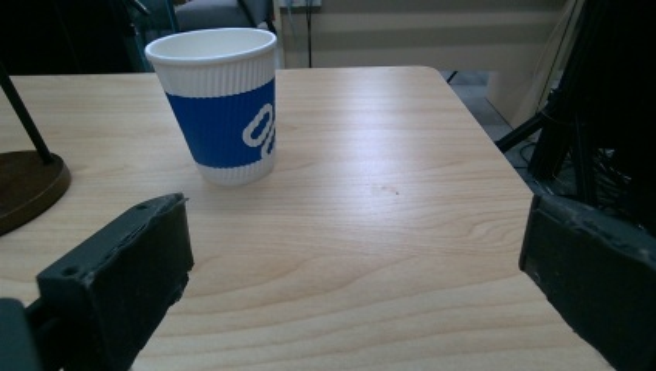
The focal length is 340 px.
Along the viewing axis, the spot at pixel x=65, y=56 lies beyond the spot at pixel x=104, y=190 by 94.8 cm.
